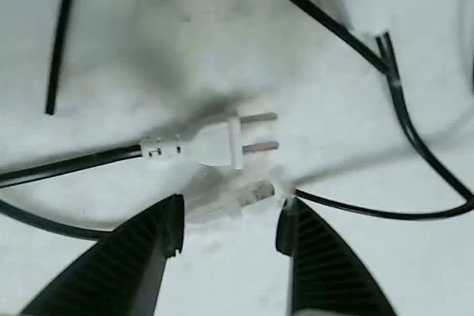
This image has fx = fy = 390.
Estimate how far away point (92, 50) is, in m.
0.129
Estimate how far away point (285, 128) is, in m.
0.169
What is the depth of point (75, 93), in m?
0.134
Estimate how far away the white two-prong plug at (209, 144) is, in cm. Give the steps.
Actual span ≈ 1.9 cm
Opposite edges: (208, 118), (210, 165)
Span in pixels = √((210 - 208)² + (165 - 118)²) = 47 px
Distance from the camera = focal length × actual span / span in pixels = 390 × 1.9 / 47 = 15.8 cm
